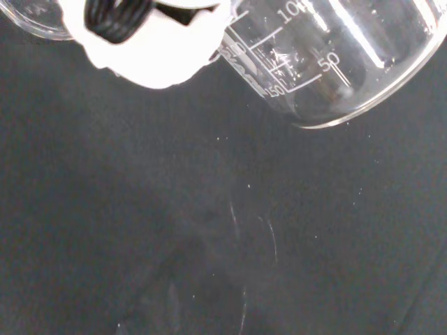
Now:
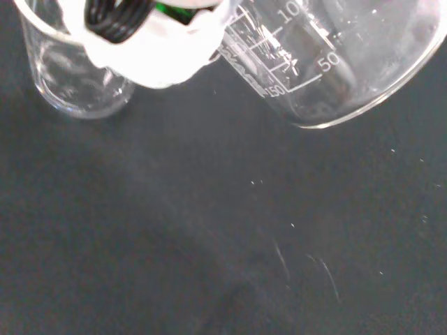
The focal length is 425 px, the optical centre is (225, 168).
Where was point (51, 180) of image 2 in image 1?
out of view
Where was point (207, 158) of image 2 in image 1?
[175, 102]
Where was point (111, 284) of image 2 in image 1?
[57, 230]
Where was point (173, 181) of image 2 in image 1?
[137, 123]
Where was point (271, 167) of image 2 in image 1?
[238, 122]
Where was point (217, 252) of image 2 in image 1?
[173, 205]
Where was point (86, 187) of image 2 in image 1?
[36, 117]
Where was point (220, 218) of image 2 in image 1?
[180, 171]
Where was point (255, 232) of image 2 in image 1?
[213, 188]
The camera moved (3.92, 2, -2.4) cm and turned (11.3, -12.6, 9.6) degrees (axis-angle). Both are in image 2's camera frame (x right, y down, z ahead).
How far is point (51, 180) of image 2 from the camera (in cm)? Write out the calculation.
In image 1: out of view, so can't triangulate
Depth ~ 25.9 cm
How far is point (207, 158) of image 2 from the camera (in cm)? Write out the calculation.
In image 1: (175, 102)
Lens distortion: small
Corrected for the turn = (175, 102) rotated by (-11.3, 12.6, -9.6) degrees = (266, 188)
Disparity in x = 266 - 207 = 59 px
Pixels from centre = 266 - 225 = 41 px
Depth = (focal length * move right - pixels from centre * move ahead) / disparity = (425 * 3.92 - 41 * (-2.4)) / 59 = (1666 - (-98.4)) / 59 = 1764.4 / 59 = 29.9 cm
